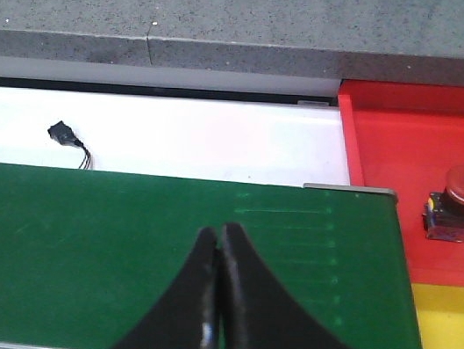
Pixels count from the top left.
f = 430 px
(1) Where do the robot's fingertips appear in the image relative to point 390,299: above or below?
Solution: In the image, the robot's fingertips are above point 390,299.
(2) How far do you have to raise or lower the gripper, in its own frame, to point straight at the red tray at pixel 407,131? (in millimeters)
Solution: You'd move 92mm down.
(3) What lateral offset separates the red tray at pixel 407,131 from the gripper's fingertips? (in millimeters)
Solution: About 217mm right.
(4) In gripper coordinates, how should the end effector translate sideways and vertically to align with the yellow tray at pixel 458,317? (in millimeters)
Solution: It's 197mm right and 191mm down.
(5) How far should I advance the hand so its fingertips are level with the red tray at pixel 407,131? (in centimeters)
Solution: About 36.6cm along the axis.
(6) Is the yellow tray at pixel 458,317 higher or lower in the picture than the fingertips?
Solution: In the picture, the yellow tray at pixel 458,317 appears lower than the fingertips.
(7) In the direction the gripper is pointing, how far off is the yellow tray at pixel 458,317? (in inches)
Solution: 7.2in.
